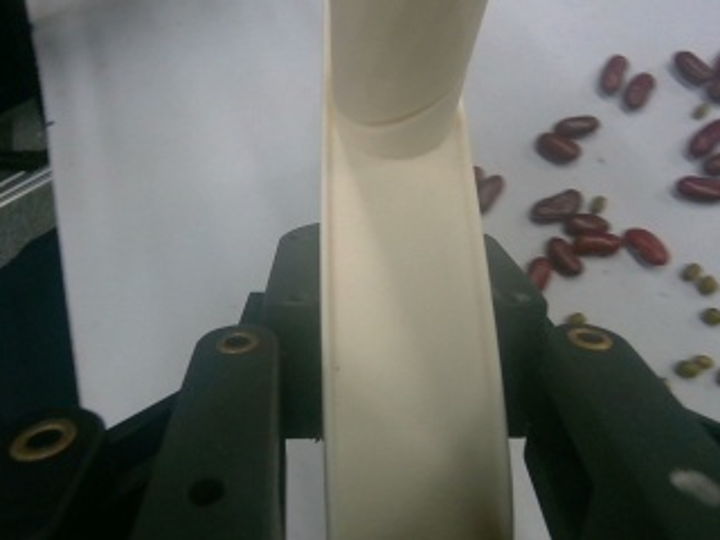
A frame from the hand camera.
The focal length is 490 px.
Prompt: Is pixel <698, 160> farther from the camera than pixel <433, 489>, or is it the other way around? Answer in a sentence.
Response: Pixel <698, 160> lies farther out.

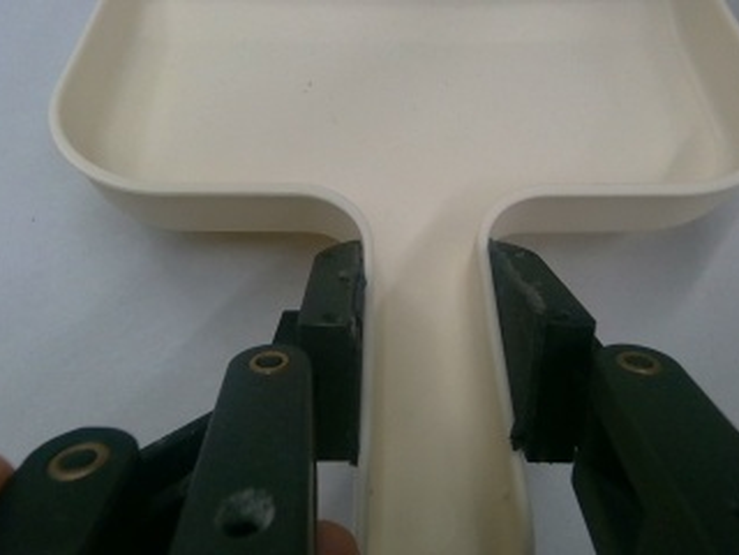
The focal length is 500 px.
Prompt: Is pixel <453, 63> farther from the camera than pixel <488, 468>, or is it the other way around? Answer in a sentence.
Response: Pixel <453, 63> lies farther out.

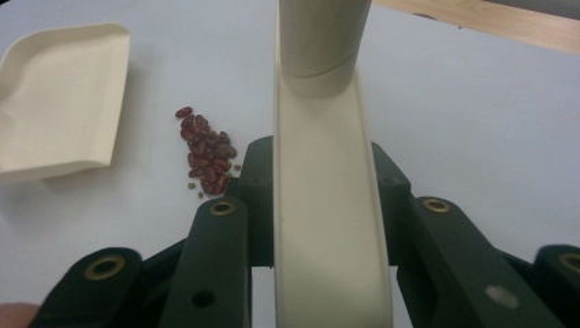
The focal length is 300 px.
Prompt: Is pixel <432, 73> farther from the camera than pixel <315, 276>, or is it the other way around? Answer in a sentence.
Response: Pixel <432, 73> lies farther out.

